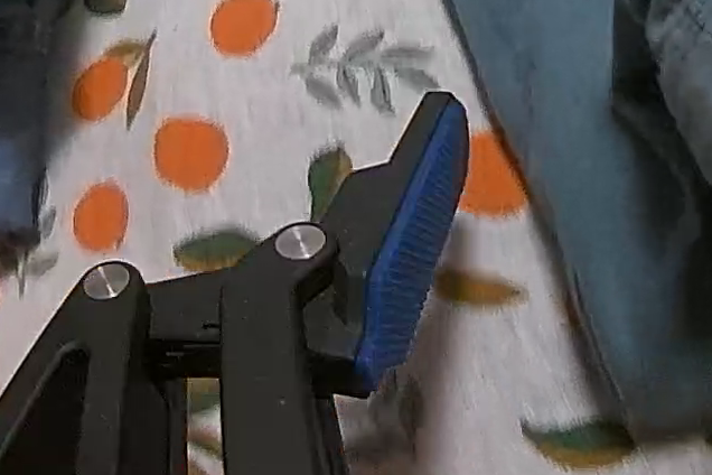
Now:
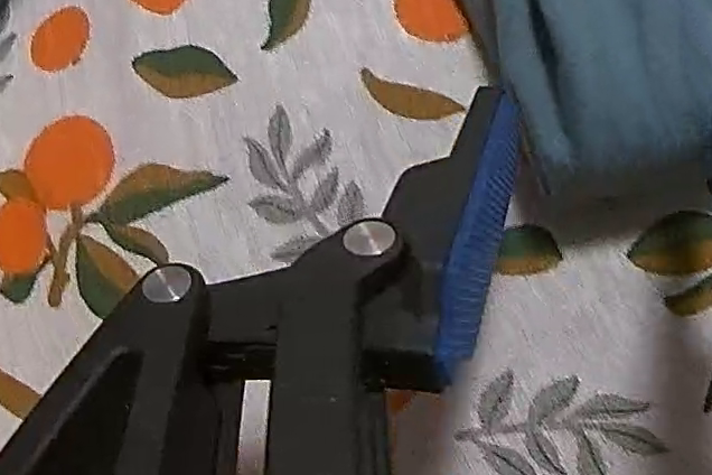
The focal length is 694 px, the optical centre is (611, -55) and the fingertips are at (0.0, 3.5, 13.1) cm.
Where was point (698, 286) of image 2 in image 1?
out of view
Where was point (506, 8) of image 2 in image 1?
[567, 170]
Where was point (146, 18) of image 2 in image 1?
[182, 197]
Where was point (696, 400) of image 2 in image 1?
out of view
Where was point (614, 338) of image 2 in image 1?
out of view
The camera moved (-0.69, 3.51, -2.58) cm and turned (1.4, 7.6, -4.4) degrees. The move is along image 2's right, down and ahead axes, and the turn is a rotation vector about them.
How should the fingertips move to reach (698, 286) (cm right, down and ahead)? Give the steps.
Same point in image 1: out of view, so can't triangulate
Estimated depth: about 13.0 cm
Right of the camera: about 1.8 cm
Down from the camera: about 7.0 cm
Offset = (right, down, depth) - fingertips = (1.8, 7.0, 13.0) - (0.0, 3.5, 13.1) = (1.8, 3.5, -0.1) cm
Would the fingertips close on that exact spot? no
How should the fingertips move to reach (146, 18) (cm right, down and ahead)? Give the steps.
Same point in image 1: (182, 197)
Lens distortion: too large to triangulate
Estimated depth: about 14.1 cm
Right of the camera: about -11.4 cm
Down from the camera: about 1.8 cm
Offset = (right, down, depth) - fingertips = (-11.4, 1.8, 14.1) - (0.0, 3.5, 13.1) = (-11.4, -1.7, 1.0) cm
Would the fingertips close on that exact spot? no
